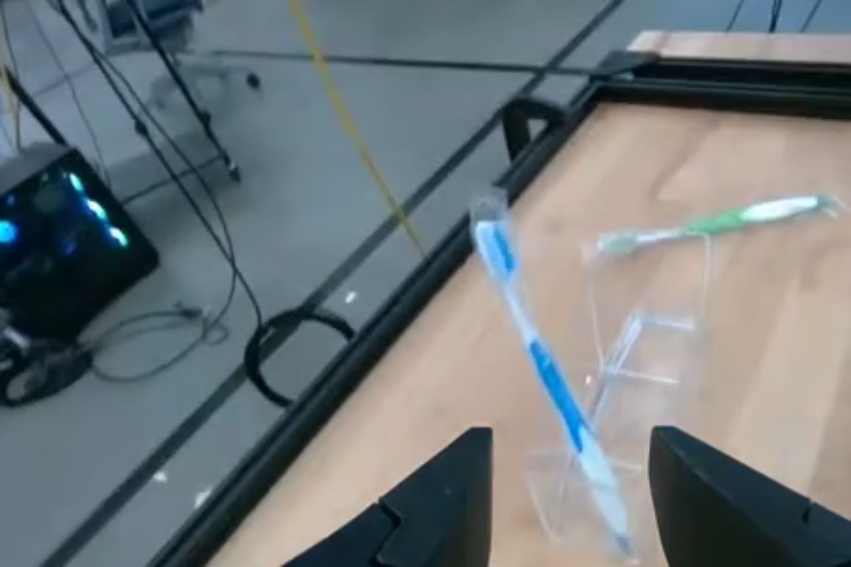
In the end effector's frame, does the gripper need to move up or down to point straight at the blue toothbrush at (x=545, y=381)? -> Down
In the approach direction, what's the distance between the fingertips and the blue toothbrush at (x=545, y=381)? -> Approximately 17.9 centimeters
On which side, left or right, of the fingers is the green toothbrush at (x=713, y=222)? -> Right
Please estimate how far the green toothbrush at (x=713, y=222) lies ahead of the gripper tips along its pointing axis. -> Approximately 38.8 centimeters
